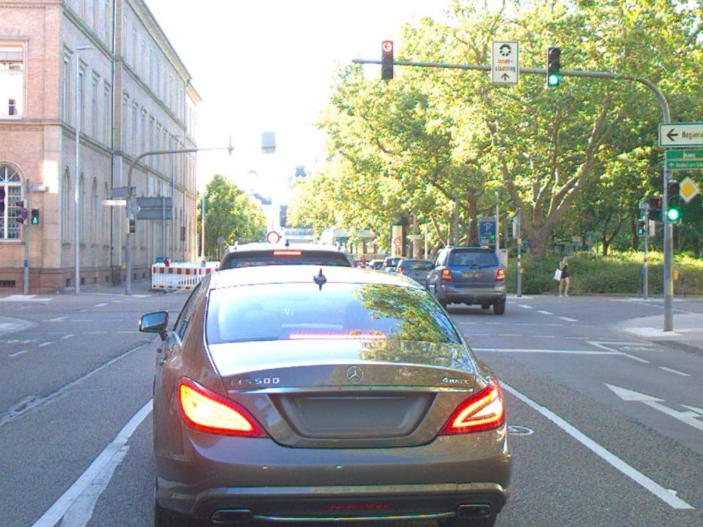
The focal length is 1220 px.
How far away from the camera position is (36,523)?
709cm

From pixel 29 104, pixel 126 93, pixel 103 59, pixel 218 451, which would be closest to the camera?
pixel 218 451

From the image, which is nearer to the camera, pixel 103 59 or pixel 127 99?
pixel 103 59

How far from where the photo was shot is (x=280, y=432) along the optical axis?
5641 millimetres

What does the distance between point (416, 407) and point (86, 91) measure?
150 feet

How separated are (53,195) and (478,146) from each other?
1885cm

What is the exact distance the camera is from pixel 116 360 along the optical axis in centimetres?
1805

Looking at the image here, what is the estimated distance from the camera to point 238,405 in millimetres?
5696

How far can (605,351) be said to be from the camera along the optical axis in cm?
2085

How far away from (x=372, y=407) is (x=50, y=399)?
320 inches

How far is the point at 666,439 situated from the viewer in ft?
34.9

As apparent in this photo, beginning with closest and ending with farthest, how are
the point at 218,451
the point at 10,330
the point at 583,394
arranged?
the point at 218,451
the point at 583,394
the point at 10,330

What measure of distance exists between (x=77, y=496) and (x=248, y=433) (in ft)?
8.87

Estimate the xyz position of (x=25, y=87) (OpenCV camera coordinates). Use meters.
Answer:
(-11.88, -6.11, 44.07)

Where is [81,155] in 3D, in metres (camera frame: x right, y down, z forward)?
(-10.78, -4.10, 48.28)

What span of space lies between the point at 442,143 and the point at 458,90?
53.5 ft

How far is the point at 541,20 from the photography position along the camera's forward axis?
4522 centimetres

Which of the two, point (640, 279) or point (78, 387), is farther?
point (640, 279)

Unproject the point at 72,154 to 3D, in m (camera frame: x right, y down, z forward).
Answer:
(-10.70, -3.97, 46.59)

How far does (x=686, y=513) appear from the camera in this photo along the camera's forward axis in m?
7.39

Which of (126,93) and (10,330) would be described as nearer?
(10,330)

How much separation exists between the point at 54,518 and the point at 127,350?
13203 mm

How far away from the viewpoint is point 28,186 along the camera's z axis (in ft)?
144
